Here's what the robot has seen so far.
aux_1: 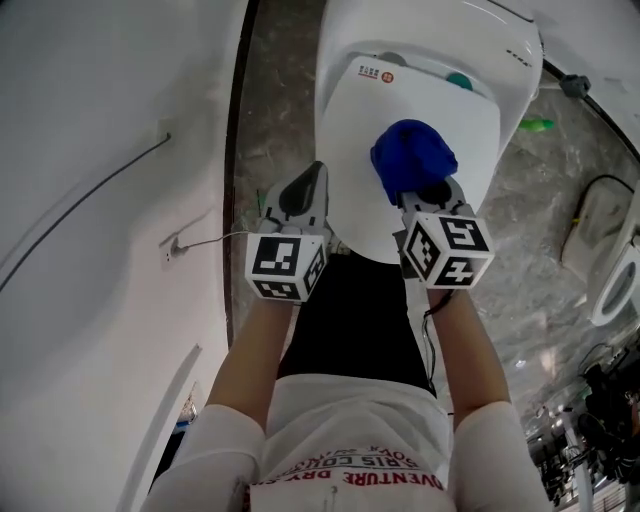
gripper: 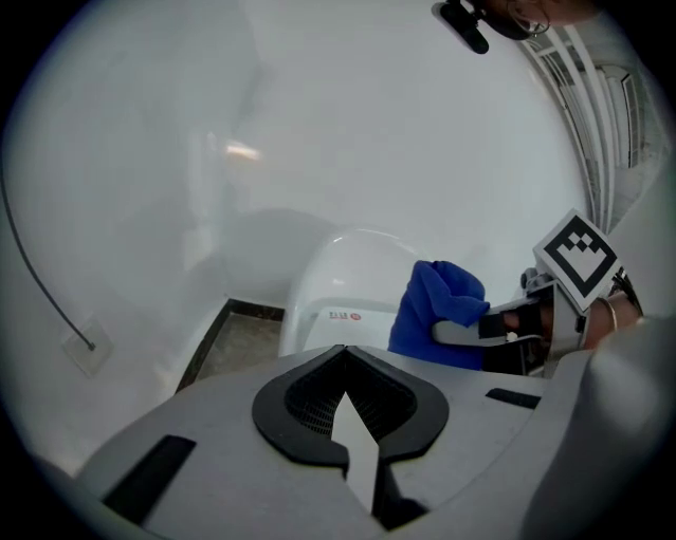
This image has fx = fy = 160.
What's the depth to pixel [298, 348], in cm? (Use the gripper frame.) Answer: Its depth is about 24.2 centimetres.
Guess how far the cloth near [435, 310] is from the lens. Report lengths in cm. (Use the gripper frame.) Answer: Depth: 14.2 centimetres.
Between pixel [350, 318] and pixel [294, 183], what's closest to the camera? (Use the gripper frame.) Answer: Pixel [350, 318] sits closer.
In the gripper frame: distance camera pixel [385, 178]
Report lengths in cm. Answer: The camera is 56.9 centimetres from pixel [385, 178].
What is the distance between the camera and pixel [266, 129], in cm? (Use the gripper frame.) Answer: It's 43.7 centimetres away.
